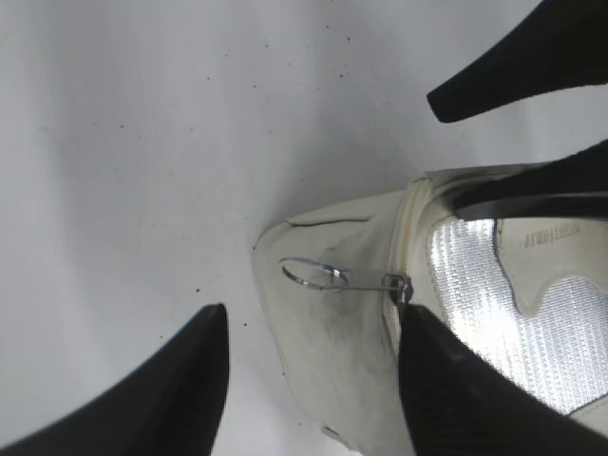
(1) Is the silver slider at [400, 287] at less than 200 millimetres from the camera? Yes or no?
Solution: yes
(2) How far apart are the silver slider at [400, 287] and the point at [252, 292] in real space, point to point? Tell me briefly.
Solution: approx 137 millimetres
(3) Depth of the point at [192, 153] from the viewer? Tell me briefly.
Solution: 282 millimetres or so.
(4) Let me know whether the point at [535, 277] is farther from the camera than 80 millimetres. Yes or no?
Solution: yes
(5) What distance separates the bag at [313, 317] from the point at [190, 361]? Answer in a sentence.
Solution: My estimate is 138 millimetres.
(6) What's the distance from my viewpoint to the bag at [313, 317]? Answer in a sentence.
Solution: The camera is 221 millimetres from the bag at [313, 317].
